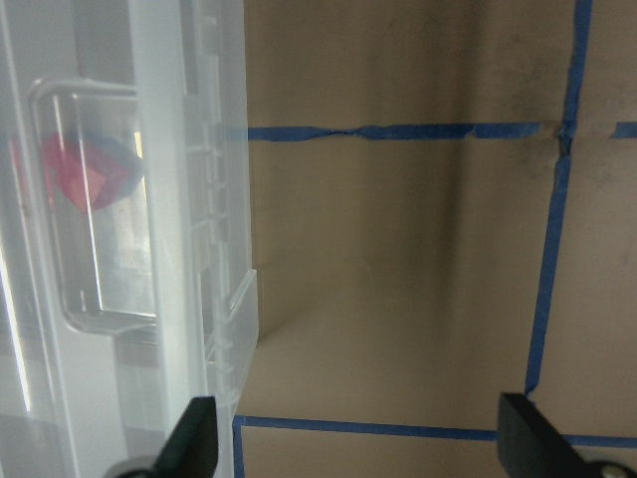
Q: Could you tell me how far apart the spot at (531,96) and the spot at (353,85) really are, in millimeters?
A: 114 millimeters
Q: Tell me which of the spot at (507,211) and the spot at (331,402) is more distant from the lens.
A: The spot at (331,402)
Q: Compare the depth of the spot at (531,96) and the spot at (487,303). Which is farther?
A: The spot at (487,303)
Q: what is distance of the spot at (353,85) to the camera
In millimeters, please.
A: 304 millimeters
